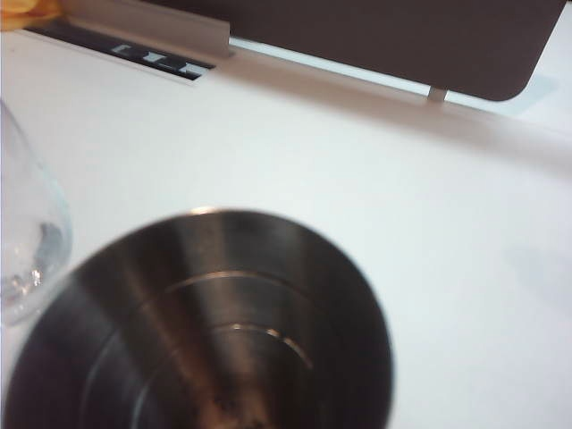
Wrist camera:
What distance separates the point at x=137, y=33 from the camera? A rough figure will do. Tell me briefly. -> Depth: 69 cm.
what is the distance from camera to the point at x=59, y=156 minus the distance to the point at x=413, y=349
A rough figure will do. Tell me briefly. -> It's 14 cm farther away.
Between the point at x=471, y=220 and the point at x=513, y=327, which is at greater depth? Tell me briefly. -> The point at x=471, y=220, it's more distant.
